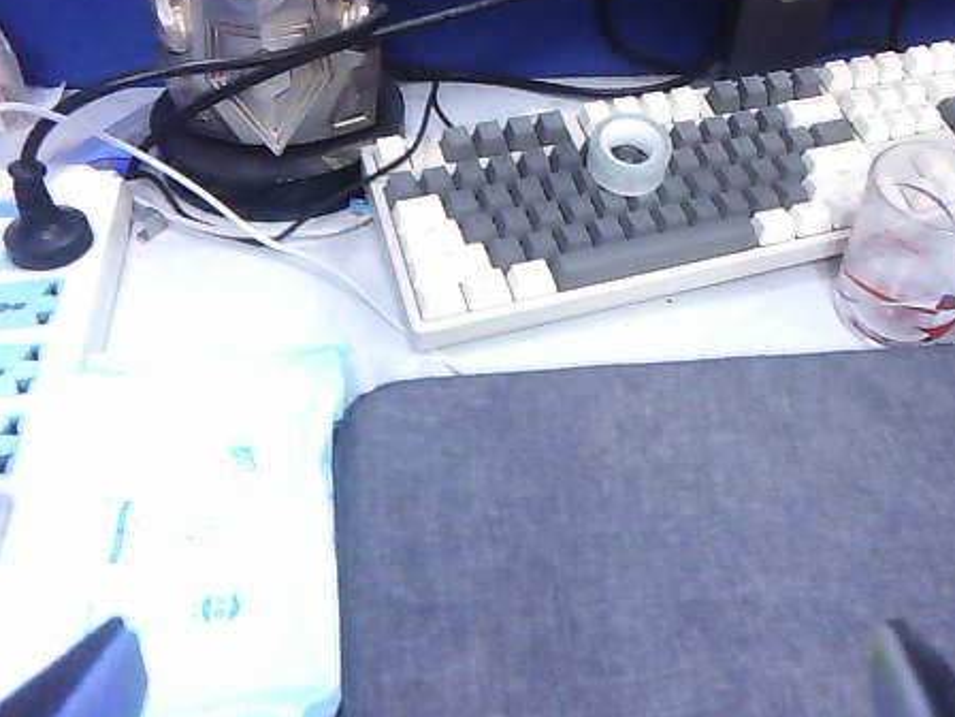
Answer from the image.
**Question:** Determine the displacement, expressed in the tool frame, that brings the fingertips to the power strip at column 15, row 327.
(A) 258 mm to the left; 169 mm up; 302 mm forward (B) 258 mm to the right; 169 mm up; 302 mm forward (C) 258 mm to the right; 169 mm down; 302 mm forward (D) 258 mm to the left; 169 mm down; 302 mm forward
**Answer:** D

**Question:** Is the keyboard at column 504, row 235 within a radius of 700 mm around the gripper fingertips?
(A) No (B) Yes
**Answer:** B

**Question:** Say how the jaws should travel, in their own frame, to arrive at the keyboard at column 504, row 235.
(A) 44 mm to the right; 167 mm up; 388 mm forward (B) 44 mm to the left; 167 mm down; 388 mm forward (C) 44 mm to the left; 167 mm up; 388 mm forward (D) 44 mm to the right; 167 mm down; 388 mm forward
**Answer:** B

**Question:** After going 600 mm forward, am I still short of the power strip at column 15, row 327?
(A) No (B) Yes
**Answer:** A

